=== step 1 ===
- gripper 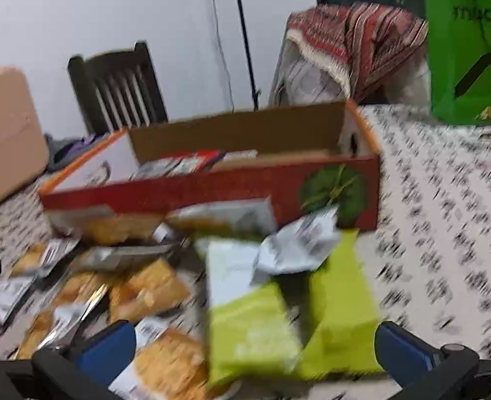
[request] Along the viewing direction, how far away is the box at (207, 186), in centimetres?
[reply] Relative to the camera, the box at (207, 186) sits at a depth of 30.1 cm.
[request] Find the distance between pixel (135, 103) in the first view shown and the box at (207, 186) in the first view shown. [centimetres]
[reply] The segment joining pixel (135, 103) in the first view shown and the box at (207, 186) in the first view shown has a length of 102.0 cm.
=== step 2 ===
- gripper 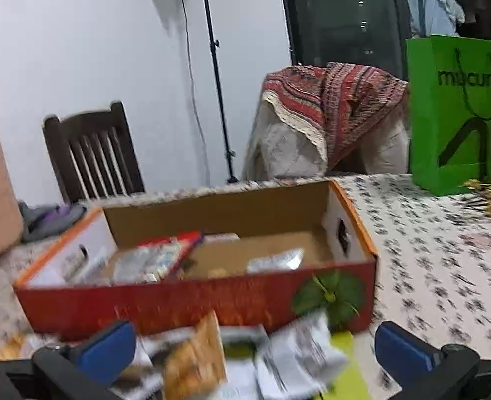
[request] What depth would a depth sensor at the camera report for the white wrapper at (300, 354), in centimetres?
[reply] Seen from the camera, the white wrapper at (300, 354) lies at a depth of 22.0 cm.
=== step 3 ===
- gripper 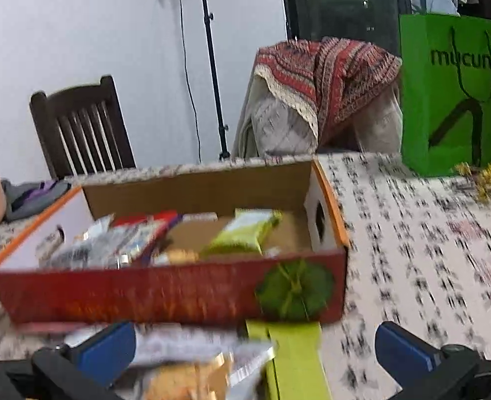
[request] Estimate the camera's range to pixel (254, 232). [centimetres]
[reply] Pixel (254, 232) lies at roughly 35.9 cm from the camera.
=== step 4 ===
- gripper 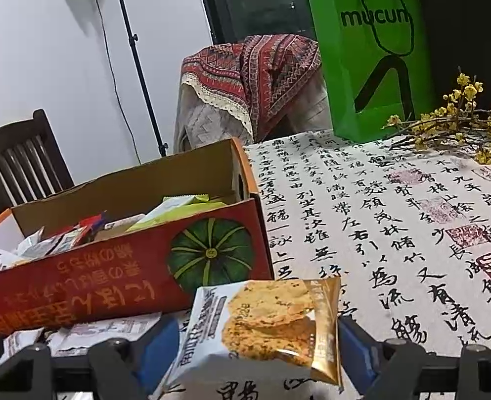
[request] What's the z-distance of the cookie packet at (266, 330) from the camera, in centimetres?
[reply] In this image, the depth of the cookie packet at (266, 330) is roughly 12.6 cm.
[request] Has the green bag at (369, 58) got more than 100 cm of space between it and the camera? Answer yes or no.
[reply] No.
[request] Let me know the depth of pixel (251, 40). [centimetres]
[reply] The distance from the camera to pixel (251, 40) is 118.3 cm.
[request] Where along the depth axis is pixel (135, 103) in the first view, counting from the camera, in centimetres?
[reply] Along the camera's viewing axis, pixel (135, 103) in the first view is 120.3 cm out.
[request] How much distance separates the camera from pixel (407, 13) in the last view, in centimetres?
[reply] Along the camera's viewing axis, pixel (407, 13) in the last view is 49.4 cm out.
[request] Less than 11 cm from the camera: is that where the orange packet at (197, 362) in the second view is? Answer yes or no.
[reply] No.
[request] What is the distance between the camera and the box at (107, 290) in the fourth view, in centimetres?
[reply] The box at (107, 290) in the fourth view lies at roughly 24.0 cm from the camera.
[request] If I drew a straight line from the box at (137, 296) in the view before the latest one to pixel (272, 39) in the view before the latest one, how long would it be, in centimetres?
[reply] Pixel (272, 39) in the view before the latest one lies at a distance from the box at (137, 296) in the view before the latest one of about 179.5 cm.
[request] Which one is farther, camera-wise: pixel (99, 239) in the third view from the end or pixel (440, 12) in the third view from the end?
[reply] Given pixel (99, 239) in the third view from the end and pixel (440, 12) in the third view from the end, the farther one from the lens is pixel (440, 12) in the third view from the end.
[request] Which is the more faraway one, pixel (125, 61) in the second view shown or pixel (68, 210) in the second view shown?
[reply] In terms of distance to the camera, between pixel (125, 61) in the second view shown and pixel (68, 210) in the second view shown the larger belongs to pixel (125, 61) in the second view shown.
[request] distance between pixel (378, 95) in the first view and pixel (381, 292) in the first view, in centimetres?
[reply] The vector from pixel (378, 95) in the first view to pixel (381, 292) in the first view has a length of 113.0 cm.
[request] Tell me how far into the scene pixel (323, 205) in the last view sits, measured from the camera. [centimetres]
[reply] Along the camera's viewing axis, pixel (323, 205) in the last view is 37.0 cm out.
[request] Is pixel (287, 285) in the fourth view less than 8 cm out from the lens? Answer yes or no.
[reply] No.
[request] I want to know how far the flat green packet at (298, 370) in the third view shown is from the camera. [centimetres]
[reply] From the lens, the flat green packet at (298, 370) in the third view shown is about 21.4 cm away.
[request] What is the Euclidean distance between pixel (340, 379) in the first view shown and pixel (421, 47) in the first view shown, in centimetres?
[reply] A straight line from pixel (340, 379) in the first view shown to pixel (421, 47) in the first view shown would be 118.7 cm long.
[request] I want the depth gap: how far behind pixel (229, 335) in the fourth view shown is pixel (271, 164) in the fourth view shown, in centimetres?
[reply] The distance from the camera to pixel (271, 164) in the fourth view shown minus the distance to pixel (229, 335) in the fourth view shown comes out to 42.4 cm.
